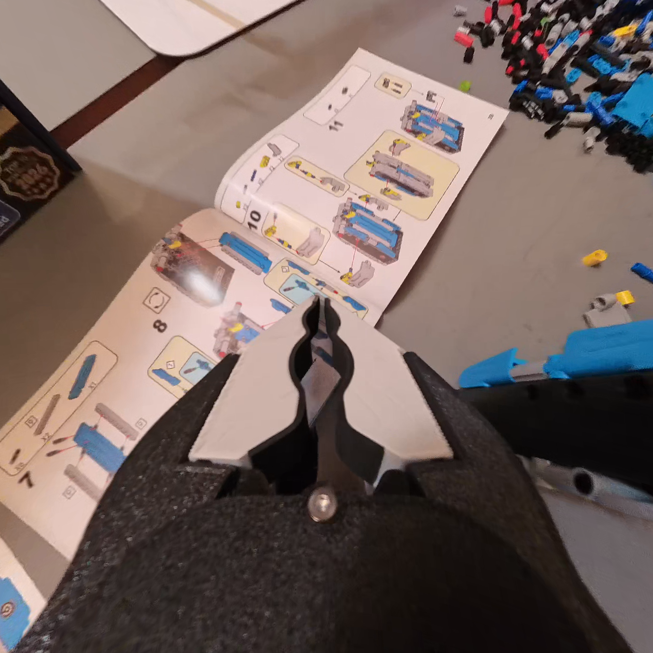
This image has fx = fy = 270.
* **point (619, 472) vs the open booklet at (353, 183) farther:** the open booklet at (353, 183)
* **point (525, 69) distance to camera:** 0.221 m
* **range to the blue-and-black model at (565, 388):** 0.083 m
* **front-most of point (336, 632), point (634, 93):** point (336, 632)
